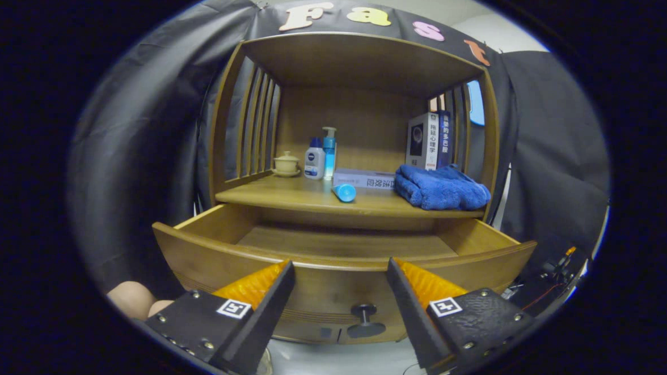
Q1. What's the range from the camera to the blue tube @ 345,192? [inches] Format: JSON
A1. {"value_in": 12.4}

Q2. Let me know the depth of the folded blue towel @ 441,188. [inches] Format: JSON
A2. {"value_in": 11.1}

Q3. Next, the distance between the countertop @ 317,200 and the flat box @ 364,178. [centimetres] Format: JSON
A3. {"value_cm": 19.0}

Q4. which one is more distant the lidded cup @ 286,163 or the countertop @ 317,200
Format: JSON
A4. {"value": "lidded cup"}

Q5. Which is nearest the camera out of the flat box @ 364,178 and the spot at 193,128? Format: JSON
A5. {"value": "flat box @ 364,178"}

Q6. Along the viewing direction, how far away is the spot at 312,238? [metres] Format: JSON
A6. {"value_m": 0.402}

